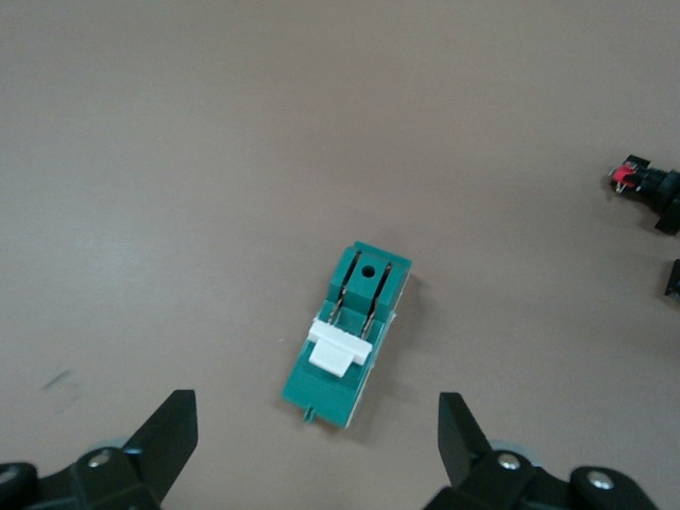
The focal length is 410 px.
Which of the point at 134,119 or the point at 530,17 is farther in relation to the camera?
the point at 530,17

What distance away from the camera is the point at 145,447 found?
0.115 m

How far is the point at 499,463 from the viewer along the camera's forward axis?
10.4cm

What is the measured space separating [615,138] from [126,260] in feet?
1.403

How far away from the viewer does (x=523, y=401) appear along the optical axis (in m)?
0.271

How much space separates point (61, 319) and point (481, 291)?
31.8 centimetres

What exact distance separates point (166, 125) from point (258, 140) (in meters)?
0.094

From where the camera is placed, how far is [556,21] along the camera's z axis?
42.6cm

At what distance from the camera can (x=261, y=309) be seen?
0.307 m

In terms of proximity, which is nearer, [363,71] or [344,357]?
[344,357]

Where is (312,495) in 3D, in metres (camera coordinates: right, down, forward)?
(-0.019, 0.146, 0.253)

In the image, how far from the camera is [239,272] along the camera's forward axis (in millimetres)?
321

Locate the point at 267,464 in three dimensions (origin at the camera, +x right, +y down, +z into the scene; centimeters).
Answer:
(-4.9, 13.1, 26.2)

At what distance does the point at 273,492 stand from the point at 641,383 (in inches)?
9.88

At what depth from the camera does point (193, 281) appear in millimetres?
319

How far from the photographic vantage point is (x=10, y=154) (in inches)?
15.08

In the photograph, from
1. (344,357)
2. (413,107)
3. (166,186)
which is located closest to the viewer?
(344,357)
